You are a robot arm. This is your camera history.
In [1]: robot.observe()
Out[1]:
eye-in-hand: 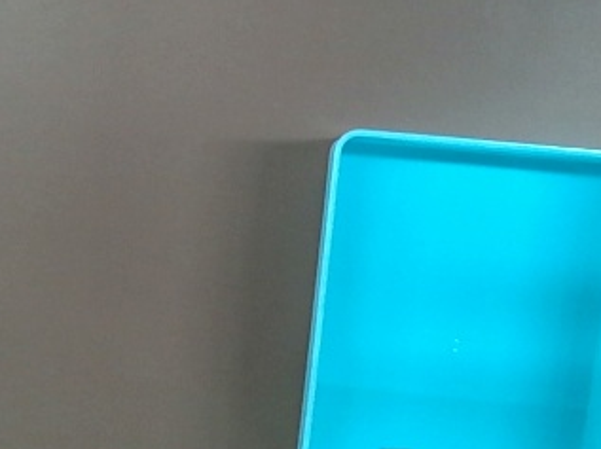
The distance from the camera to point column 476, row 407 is 60 centimetres.
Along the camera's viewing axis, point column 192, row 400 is 58 centimetres out.
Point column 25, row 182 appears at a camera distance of 54 centimetres.
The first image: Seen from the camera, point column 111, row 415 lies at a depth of 57 centimetres.
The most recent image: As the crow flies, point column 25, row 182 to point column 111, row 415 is 20 centimetres.
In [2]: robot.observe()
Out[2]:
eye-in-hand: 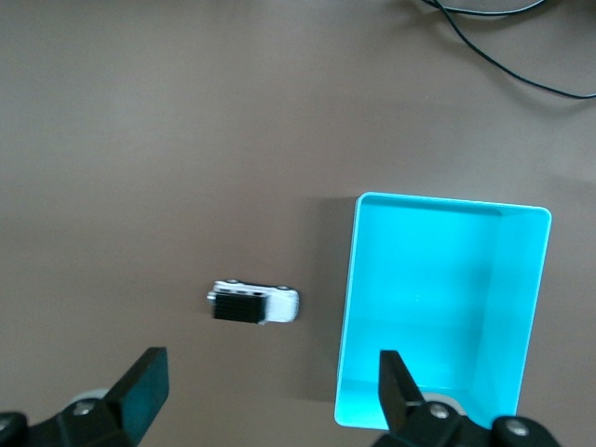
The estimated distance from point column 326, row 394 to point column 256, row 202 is 34 centimetres.
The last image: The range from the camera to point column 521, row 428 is 9 centimetres.
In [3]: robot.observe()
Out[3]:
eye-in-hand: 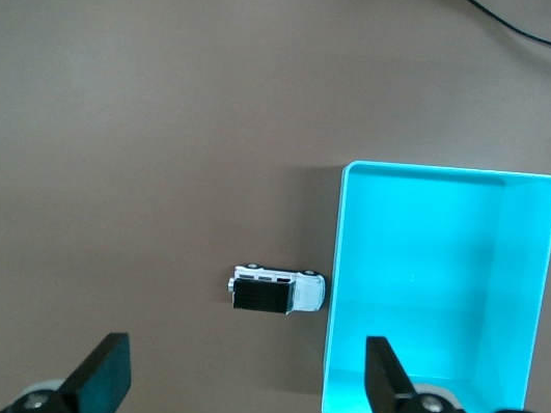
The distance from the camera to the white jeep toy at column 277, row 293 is 53 centimetres.
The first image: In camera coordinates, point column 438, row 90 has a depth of 55 centimetres.
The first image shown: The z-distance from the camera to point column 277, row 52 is 54 centimetres.
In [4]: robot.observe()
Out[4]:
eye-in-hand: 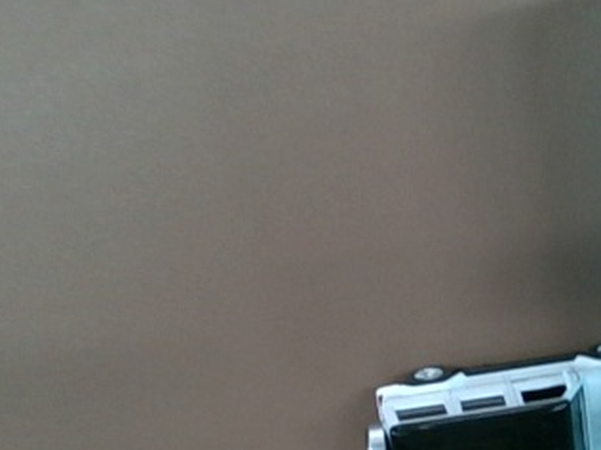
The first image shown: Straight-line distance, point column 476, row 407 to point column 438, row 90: 25 centimetres.
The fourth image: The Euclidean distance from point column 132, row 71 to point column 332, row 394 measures 16 centimetres.
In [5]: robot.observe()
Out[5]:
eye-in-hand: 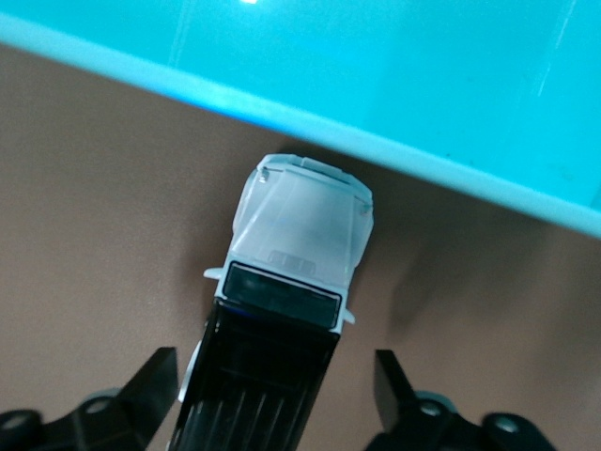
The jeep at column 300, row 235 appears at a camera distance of 12 centimetres.
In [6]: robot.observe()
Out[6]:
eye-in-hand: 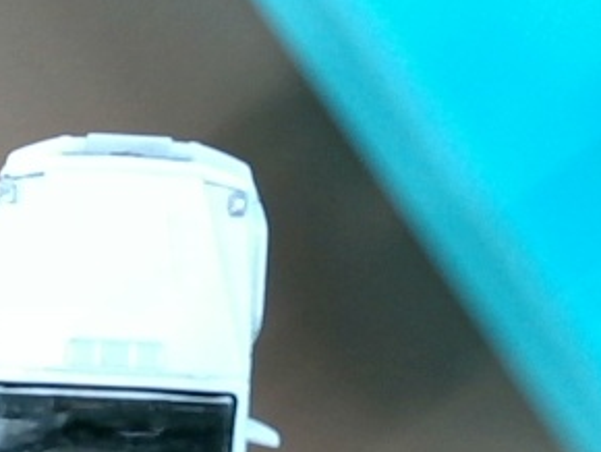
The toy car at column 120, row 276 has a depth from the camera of 13 centimetres.
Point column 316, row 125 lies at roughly 27 centimetres from the camera.
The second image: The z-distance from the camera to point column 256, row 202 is 55 centimetres.
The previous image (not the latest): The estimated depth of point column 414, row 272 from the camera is 17 centimetres.
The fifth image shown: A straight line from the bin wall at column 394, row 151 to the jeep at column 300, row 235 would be 6 centimetres long.
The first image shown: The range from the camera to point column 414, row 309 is 58 centimetres.
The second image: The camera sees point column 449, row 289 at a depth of 56 centimetres.
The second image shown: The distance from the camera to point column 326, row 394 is 59 centimetres.
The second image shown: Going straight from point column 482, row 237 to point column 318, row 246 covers 25 centimetres.
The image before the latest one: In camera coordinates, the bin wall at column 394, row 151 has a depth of 16 centimetres.
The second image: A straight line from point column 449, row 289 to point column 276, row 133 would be 36 centimetres long.
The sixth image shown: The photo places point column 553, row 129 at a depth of 29 centimetres.
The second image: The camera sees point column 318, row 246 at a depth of 56 centimetres.
